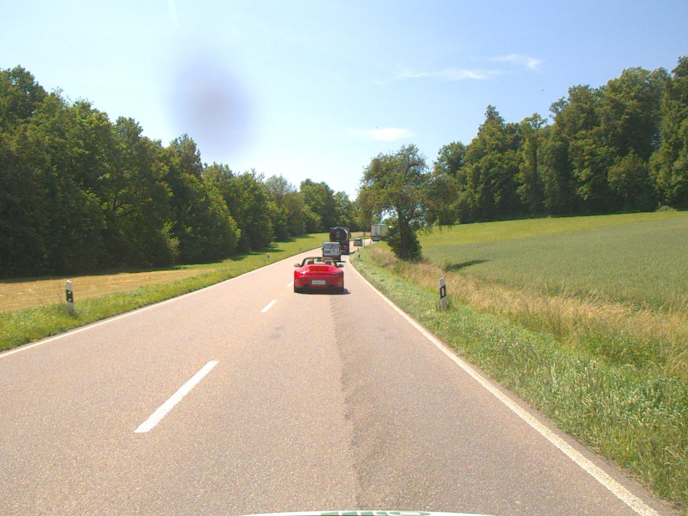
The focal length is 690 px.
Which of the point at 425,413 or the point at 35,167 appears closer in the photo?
the point at 425,413

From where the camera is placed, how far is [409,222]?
208 feet

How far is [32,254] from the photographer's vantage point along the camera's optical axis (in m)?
67.6

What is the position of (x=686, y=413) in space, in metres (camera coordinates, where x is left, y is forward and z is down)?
(-2.87, 5.85, 1.24)

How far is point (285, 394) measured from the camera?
7672 mm

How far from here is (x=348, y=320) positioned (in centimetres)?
1575

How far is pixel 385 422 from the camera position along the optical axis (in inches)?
253

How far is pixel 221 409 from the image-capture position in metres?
6.84

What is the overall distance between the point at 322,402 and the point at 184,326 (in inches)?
317

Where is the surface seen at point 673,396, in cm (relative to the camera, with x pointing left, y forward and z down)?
(-275, 583, 110)

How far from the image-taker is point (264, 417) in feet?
21.5

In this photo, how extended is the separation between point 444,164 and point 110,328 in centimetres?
5370

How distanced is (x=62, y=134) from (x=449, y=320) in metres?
71.8

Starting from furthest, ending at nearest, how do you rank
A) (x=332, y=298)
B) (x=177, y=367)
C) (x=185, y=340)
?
(x=332, y=298) → (x=185, y=340) → (x=177, y=367)

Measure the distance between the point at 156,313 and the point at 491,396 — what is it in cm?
1255

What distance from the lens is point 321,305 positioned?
19890mm

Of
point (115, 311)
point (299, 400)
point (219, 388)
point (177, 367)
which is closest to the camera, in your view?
point (299, 400)

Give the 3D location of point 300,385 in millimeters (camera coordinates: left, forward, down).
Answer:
(500, 8063, 1405)

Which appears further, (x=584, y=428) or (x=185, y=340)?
(x=185, y=340)

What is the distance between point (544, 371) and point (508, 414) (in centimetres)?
141

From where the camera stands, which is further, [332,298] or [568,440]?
[332,298]

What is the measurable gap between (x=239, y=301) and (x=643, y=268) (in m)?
20.3

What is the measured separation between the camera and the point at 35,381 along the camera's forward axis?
8.45 m
